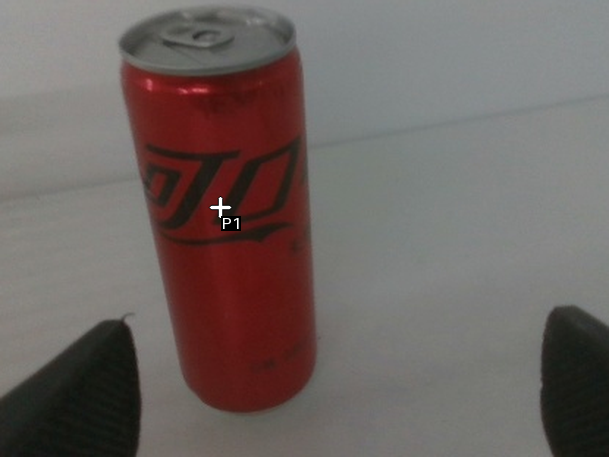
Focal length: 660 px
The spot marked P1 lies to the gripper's left.
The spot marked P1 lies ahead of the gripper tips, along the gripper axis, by 3.4 inches.
